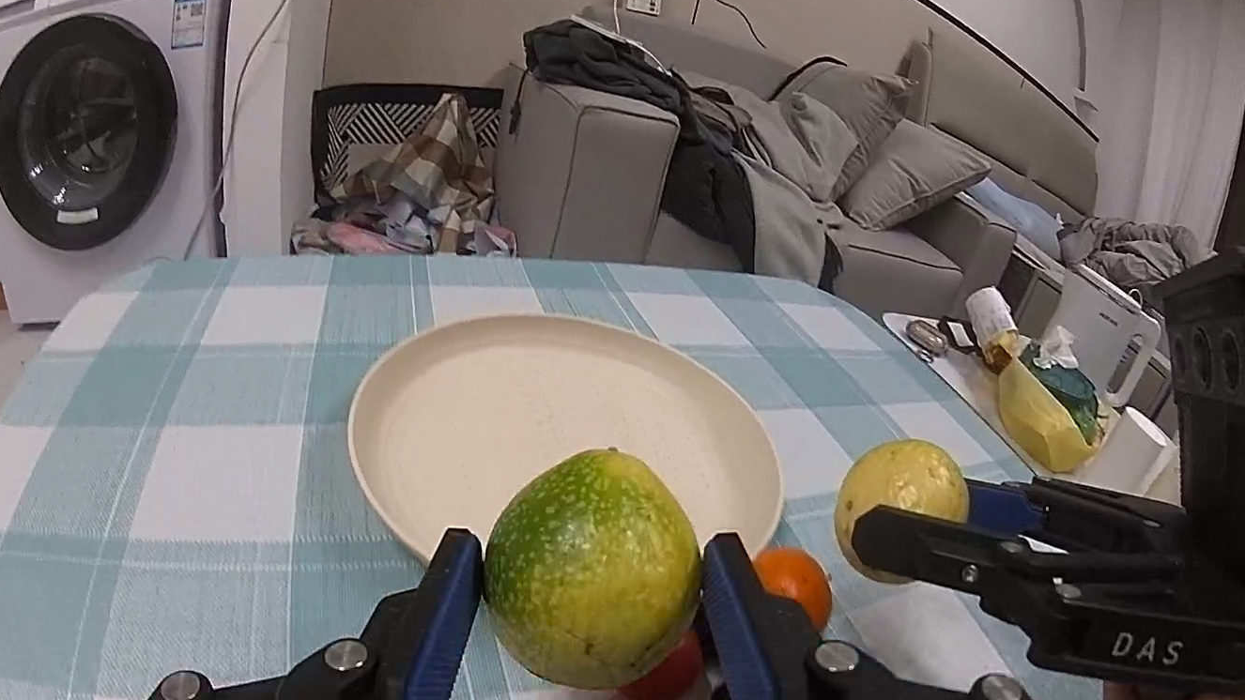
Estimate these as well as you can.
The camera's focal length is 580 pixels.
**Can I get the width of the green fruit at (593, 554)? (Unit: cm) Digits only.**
4.7

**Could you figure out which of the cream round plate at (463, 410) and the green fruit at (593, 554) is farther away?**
cream round plate

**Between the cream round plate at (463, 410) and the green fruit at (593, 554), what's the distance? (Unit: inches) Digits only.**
7.5

